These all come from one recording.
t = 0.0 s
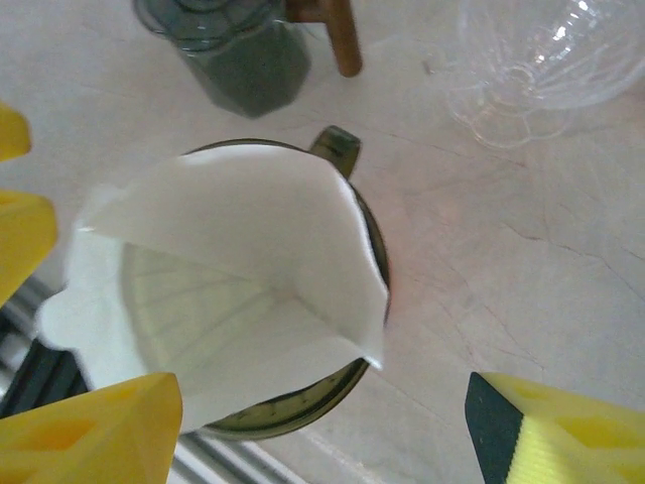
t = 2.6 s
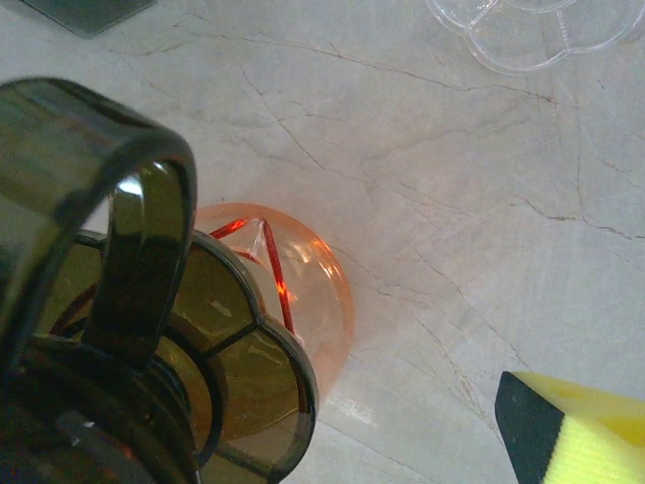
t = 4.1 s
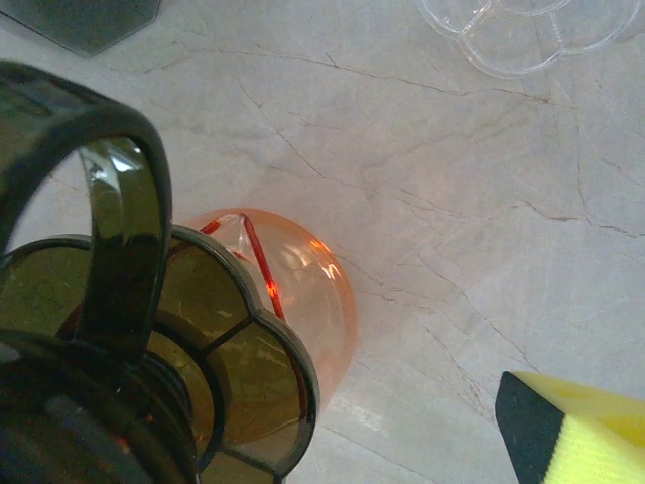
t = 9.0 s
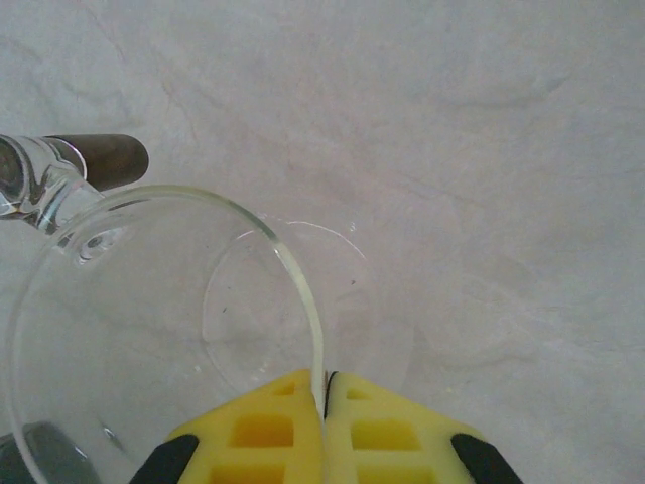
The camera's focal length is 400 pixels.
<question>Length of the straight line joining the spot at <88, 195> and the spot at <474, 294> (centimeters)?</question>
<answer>17.1 centimetres</answer>
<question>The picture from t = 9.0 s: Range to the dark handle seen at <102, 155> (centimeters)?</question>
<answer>14.1 centimetres</answer>
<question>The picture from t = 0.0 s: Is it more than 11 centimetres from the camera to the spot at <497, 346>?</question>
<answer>yes</answer>
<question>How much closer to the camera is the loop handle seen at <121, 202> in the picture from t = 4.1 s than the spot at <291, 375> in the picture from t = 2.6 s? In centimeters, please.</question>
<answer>3.8 centimetres</answer>
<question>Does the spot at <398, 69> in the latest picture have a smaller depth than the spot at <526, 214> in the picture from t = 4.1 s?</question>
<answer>no</answer>
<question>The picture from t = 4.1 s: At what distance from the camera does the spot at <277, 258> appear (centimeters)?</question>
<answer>19.0 centimetres</answer>
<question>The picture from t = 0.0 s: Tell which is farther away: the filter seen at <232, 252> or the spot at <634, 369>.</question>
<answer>the spot at <634, 369></answer>
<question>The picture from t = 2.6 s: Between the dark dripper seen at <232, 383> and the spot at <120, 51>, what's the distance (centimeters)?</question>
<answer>16.6 centimetres</answer>
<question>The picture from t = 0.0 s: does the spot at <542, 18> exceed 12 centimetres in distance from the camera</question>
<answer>yes</answer>
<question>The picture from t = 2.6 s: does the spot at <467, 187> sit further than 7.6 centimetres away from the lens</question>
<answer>yes</answer>
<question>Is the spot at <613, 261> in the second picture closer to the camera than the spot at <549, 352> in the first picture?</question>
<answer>yes</answer>
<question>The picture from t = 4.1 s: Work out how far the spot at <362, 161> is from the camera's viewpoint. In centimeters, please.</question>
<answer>18.5 centimetres</answer>
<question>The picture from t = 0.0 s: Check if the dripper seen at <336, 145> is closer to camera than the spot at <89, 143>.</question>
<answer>yes</answer>
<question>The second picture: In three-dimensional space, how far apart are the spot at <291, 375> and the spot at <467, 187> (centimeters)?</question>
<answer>12.8 centimetres</answer>
